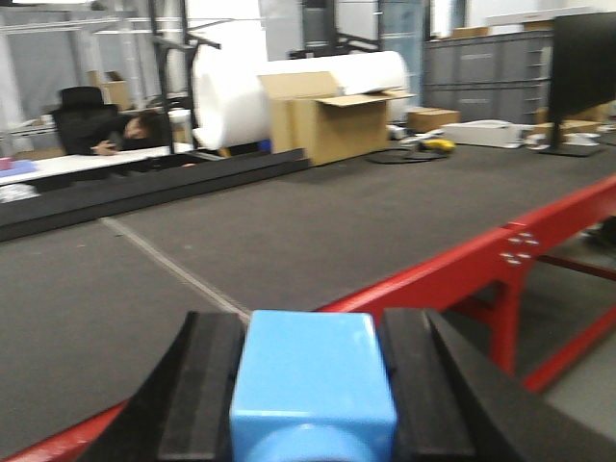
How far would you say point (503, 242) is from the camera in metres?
1.119

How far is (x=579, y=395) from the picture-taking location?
2.206 meters

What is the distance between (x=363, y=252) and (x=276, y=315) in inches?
34.25

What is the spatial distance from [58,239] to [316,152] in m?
0.905

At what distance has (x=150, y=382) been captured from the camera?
0.091 meters

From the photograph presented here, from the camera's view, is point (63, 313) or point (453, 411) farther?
point (63, 313)

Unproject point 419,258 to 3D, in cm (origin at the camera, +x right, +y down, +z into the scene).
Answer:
(21.8, 8.4, 93.7)

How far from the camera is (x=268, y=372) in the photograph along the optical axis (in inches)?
3.63

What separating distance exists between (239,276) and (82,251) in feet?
1.398

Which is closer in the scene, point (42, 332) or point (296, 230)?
point (42, 332)

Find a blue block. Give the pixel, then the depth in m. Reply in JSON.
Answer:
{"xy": [310, 370], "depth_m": 0.094}

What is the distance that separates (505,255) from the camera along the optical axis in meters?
1.158

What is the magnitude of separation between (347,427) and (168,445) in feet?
0.097

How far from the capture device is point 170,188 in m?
1.464

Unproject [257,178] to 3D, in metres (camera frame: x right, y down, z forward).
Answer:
(-0.173, -0.128, 1.637)

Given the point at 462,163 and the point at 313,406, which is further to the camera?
the point at 462,163

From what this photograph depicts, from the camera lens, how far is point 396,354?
0.099m

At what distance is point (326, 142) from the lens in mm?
1791
